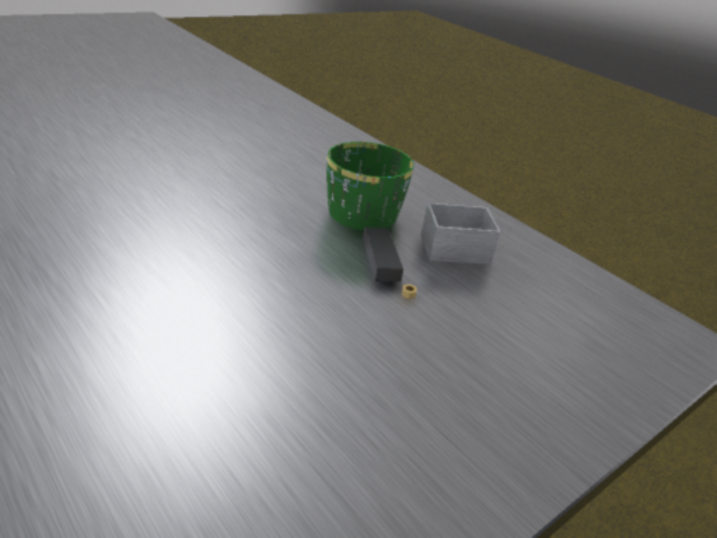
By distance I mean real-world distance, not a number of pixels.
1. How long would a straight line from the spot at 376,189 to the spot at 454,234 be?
5 in
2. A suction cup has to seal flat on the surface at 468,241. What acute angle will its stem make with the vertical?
90°
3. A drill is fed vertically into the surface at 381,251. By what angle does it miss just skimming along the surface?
89°
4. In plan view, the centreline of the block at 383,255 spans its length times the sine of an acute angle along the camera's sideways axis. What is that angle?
13°
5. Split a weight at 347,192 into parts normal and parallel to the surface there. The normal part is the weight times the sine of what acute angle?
6°
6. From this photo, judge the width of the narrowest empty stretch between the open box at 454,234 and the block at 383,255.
2 in
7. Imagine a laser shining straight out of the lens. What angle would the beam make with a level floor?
33°
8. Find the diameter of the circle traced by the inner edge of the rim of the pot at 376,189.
4 in
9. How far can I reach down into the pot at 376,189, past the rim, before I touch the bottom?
3 in
